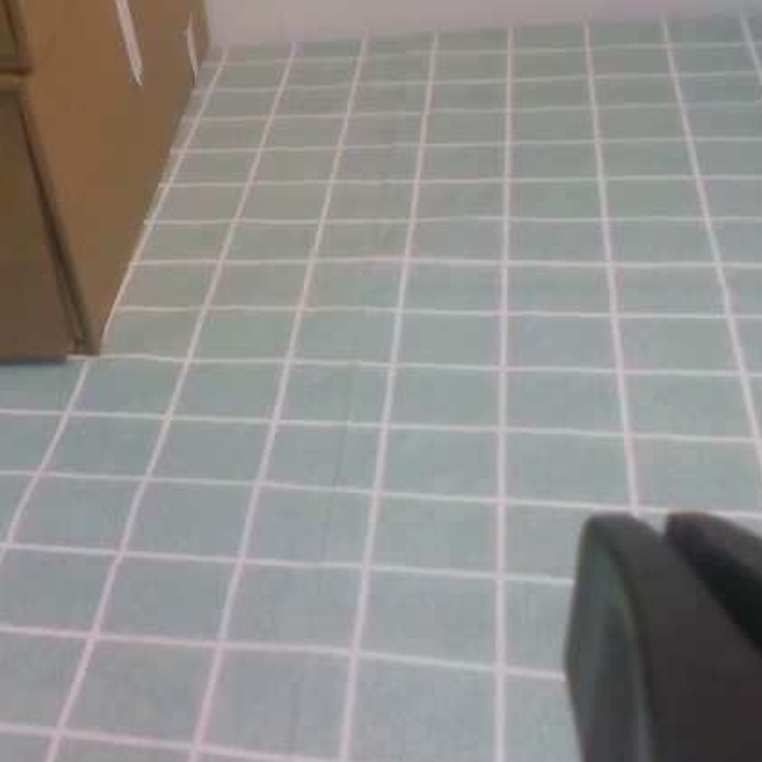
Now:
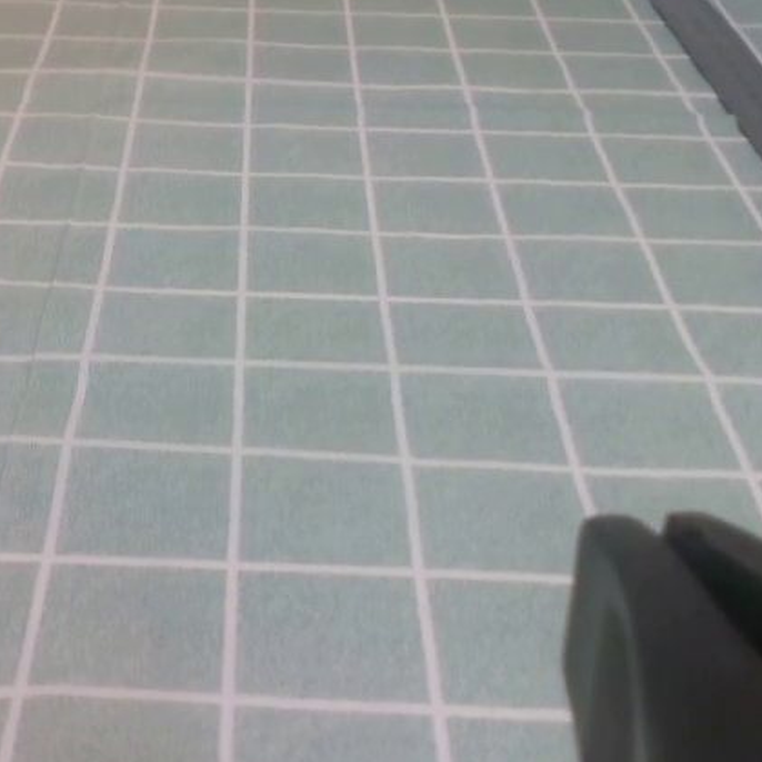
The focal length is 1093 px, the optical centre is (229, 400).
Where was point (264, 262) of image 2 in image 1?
[521, 467]
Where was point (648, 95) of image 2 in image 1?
out of view
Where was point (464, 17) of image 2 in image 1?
[718, 178]
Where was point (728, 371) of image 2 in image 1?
out of view
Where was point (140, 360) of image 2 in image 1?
[413, 570]
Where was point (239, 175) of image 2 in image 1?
[497, 370]
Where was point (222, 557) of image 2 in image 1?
out of view
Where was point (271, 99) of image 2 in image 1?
[527, 282]
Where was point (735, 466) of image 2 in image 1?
out of view
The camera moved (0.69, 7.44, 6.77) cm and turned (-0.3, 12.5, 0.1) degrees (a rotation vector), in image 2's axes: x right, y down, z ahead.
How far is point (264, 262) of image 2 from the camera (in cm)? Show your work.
In image 1: (521, 467)
Lens distortion: small
Without the rotation = (521, 467) rotated by (0.3, -12.5, -0.1) degrees = (276, 459)
Parallax in y = 459 − 262 = 197 px
Pixels from centre = 459 − 400 = 59 px
Depth = (focal length × move down − pixels from centre × move ahead) ÷ parallax = (1093 × 7.44 − 59 × 6.77) ÷ 197 = (8131.92 − 399.43) ÷ 197 = 7732.49 ÷ 197 = 39.3 cm
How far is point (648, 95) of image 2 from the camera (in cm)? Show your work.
In image 1: out of view, so can't triangulate
Depth by eye ≈ 50.6 cm
